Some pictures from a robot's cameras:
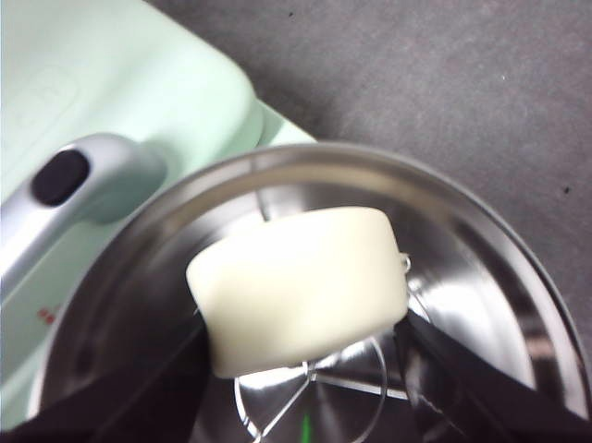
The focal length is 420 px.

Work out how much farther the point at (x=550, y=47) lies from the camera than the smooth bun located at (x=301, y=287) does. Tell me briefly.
Around 7.6 inches, I think.
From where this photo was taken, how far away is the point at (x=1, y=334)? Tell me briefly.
About 6.6 inches.
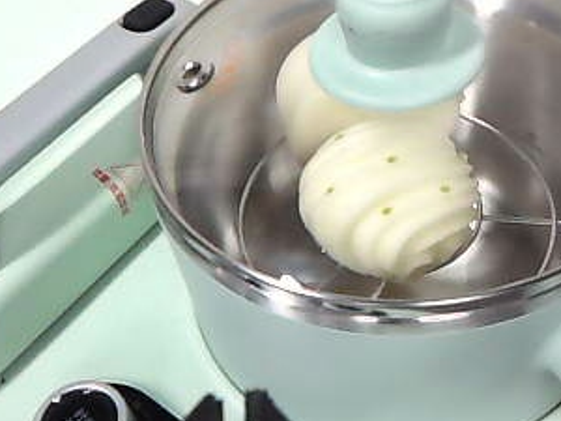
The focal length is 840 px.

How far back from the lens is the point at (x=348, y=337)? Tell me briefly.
8.7 inches from the camera.
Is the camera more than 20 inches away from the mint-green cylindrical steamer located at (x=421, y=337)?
No.
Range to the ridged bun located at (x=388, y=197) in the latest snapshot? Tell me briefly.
Looks like 10.2 inches.
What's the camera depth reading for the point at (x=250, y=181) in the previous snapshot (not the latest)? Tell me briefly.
Maybe 5.3 inches.
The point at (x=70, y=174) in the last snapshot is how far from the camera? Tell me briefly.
About 12.4 inches.
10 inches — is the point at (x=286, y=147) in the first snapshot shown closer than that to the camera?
Yes.
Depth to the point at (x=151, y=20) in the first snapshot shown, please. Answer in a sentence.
I'd estimate 8.0 inches.
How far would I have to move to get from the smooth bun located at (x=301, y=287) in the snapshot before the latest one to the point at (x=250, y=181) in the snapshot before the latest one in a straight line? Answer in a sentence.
The distance is about 2.0 inches.
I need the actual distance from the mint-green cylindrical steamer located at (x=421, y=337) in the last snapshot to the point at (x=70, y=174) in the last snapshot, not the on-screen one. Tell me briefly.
Roughly 6.3 inches.
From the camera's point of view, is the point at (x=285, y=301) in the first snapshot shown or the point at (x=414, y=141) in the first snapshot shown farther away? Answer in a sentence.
It would be the point at (x=414, y=141) in the first snapshot shown.
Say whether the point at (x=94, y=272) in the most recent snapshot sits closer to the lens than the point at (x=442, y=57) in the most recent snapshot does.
No.
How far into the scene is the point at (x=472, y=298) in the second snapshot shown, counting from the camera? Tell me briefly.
8.3 inches, roughly.
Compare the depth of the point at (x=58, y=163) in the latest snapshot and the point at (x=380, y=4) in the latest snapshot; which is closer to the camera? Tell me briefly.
Should be the point at (x=380, y=4) in the latest snapshot.
